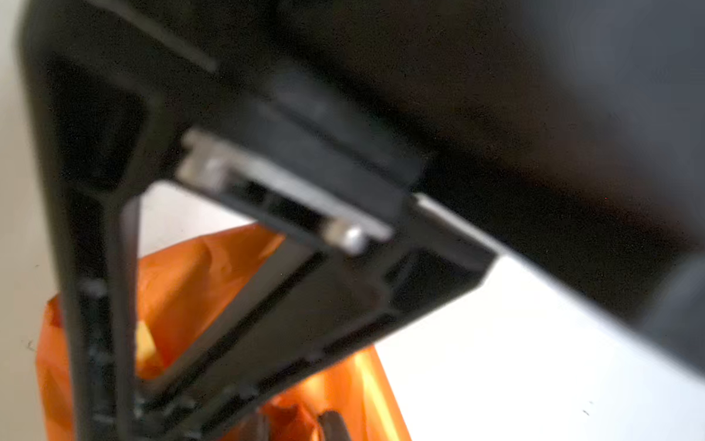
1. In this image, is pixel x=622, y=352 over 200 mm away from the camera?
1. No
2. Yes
2
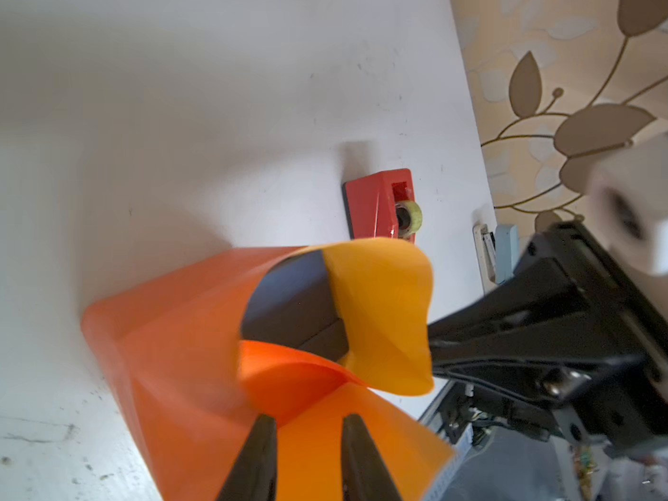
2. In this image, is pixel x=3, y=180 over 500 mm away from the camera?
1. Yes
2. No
2
